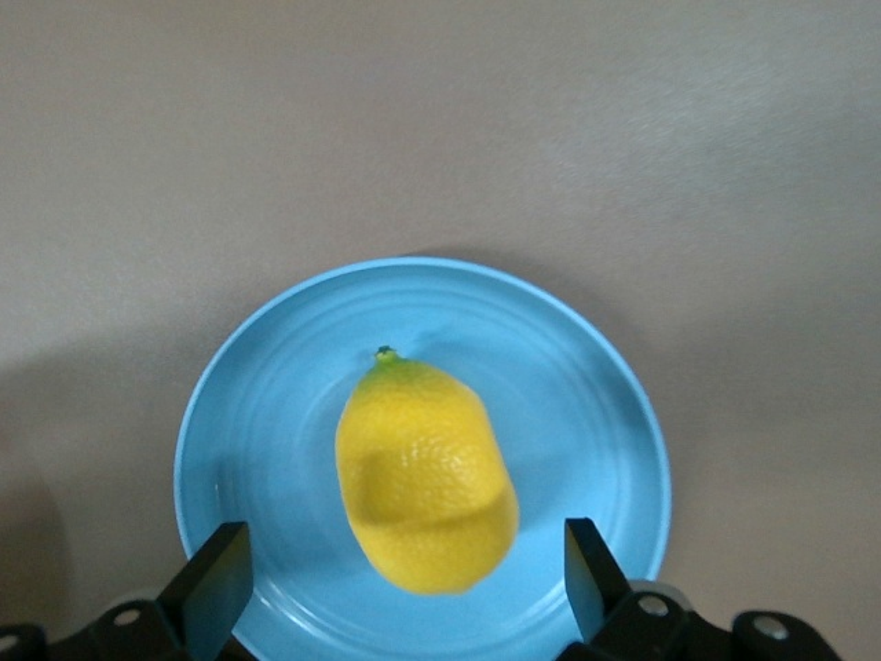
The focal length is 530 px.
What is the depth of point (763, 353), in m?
0.214
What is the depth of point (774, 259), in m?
0.208
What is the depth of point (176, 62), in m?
0.209
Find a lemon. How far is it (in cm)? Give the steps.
Position in the image: (430, 499)
Opposite edges: (376, 353), (462, 590)
Apparent span = √((462 − 376)² + (590 − 353)²) = 252 px
True span ≈ 8.5 cm
Distance from the camera = focal length × true span / apparent span = 530 × 8.5 / 252 = 17.9 cm
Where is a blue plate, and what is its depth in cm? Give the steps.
Position in the image: (567, 405)
Opposite edges: (176, 459), (666, 459)
Apparent span = 666 − 176 = 490 px
True span ≈ 18.5 cm
Distance from the camera = focal length × true span / apparent span = 530 × 18.5 / 490 = 20.0 cm
